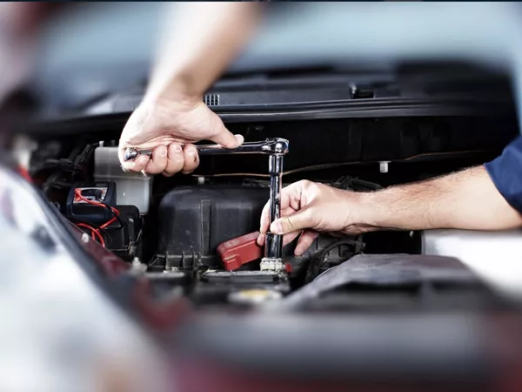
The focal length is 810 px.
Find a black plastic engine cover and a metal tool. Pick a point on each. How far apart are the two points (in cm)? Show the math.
Black plastic engine cover: at (205, 221), depth: about 114.2 cm
Metal tool: at (275, 186), depth: about 107.9 cm
Difference across the image: about 10.8 cm
Depth difference = 114.2 - 107.9 = 6.3 cm
Distance = sqrt(difference across the image^2 + depth difference^2) = sqrt(10.8^2 + 6.3^2) = 12.5 cm
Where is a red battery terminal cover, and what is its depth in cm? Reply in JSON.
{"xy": [240, 251], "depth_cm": 109.2}
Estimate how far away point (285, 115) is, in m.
1.18
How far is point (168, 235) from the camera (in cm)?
114.1
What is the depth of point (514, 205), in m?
1.09
